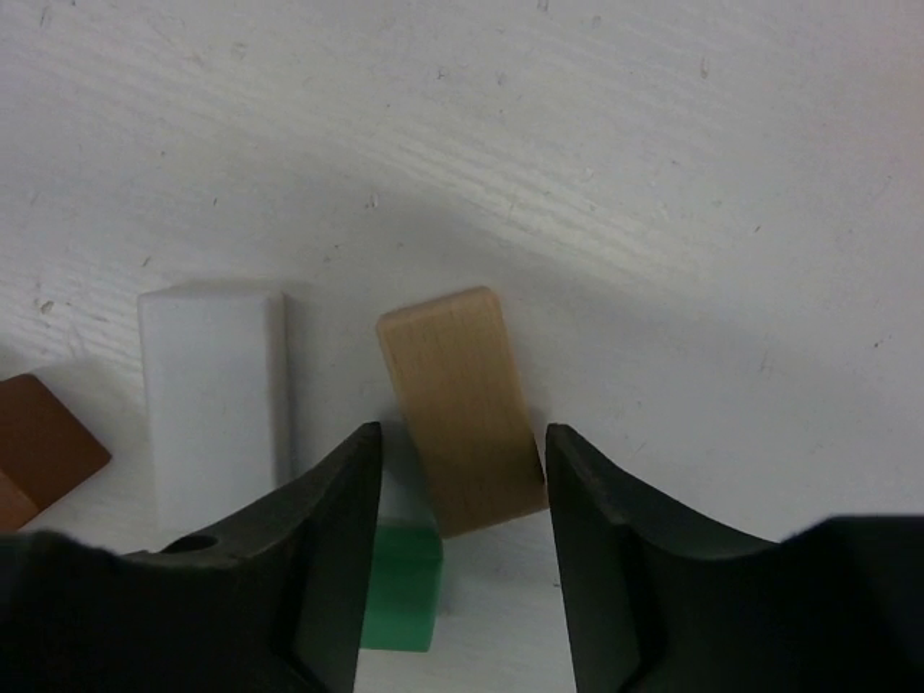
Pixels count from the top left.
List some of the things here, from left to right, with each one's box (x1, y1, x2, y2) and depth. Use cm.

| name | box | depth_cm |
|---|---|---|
| brown block | [0, 374, 110, 531] | 13.1 |
| white block | [139, 286, 292, 531] | 13.6 |
| green block | [361, 527, 443, 653] | 14.7 |
| brown block | [377, 287, 547, 537] | 14.0 |

